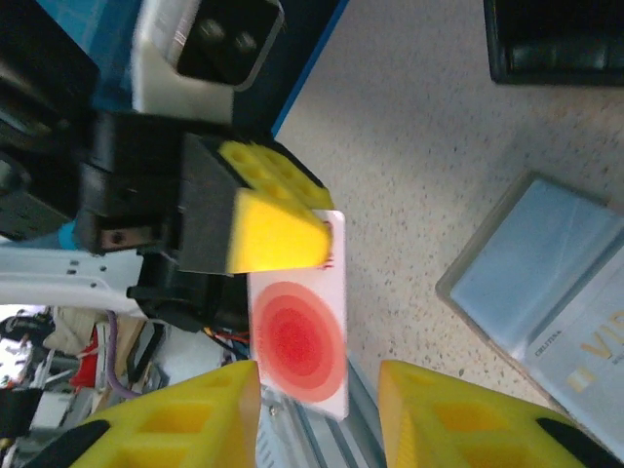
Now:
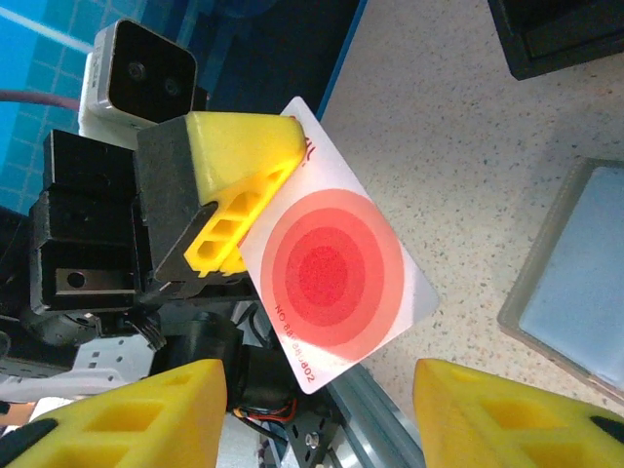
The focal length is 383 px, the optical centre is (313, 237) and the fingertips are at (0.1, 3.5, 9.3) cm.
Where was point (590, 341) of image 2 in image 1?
[498, 314]
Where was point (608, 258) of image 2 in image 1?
[524, 256]
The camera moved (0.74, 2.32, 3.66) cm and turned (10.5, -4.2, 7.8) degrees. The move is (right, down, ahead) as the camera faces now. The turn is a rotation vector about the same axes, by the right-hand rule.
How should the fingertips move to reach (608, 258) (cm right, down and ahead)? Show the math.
Same point in image 1: (524, 256)
Lens distortion: small
Without the rotation = (524, 256) rotated by (-10.5, 4.2, -7.8) degrees = (573, 297)
Parallax in y = 297 - 258 = 39 px
Pixels from centre = 297 - 237 = 60 px
Depth = (focal length · move down - pixels from centre · move ahead) / parallax = (383 · 2.32 - 60 · 3.66) / 39 = (888.56 - 219.6) / 39 = 668.96 / 39 = 17.2 cm
Right of the camera ≈ 13.5 cm
Down from the camera ≈ 1.0 cm
Offset = (right, down, depth) - fingertips = (13.5, 1.0, 17.2) - (0.1, 3.5, 9.3) = (13.4, -2.5, 7.9) cm
Between the fingers? no
